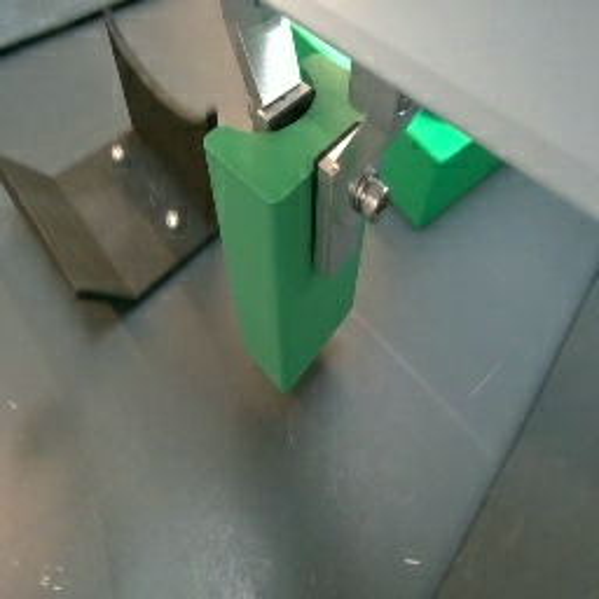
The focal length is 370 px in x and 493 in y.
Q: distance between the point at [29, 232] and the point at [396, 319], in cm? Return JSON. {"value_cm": 26.5}
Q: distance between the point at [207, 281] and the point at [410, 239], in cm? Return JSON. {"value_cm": 15.2}
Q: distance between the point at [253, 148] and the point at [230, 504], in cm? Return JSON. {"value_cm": 13.3}
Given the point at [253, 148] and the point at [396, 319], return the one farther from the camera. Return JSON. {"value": "point at [396, 319]"}
